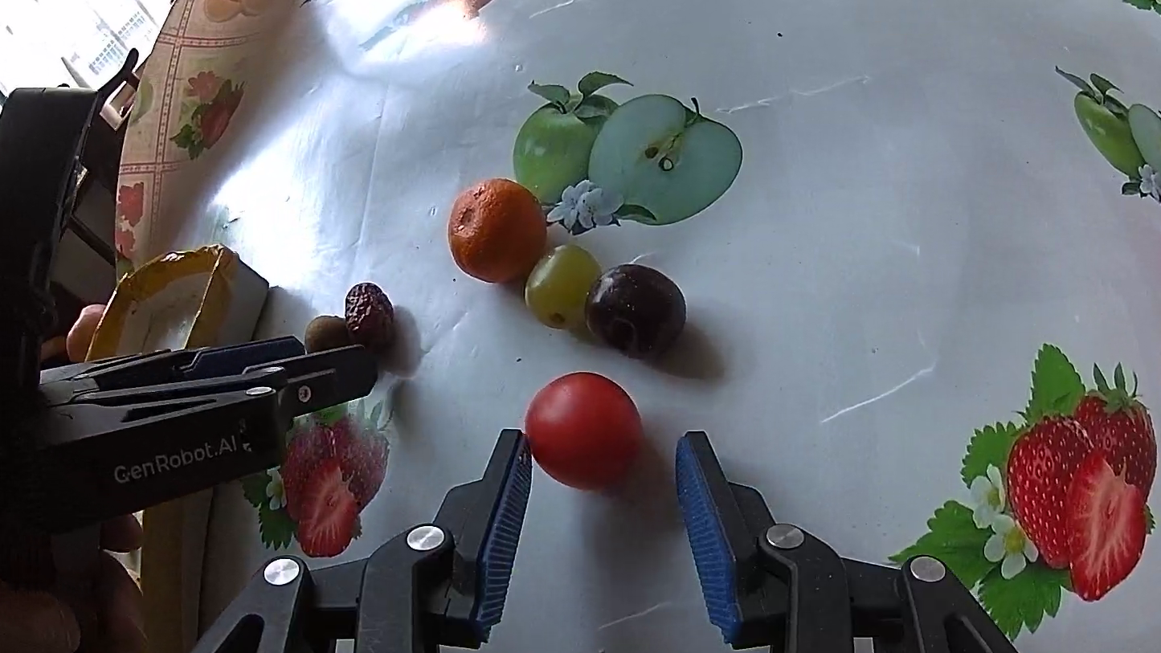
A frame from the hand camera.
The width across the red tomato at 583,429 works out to 3.0 centimetres.
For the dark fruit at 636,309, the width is 2.7 centimetres.
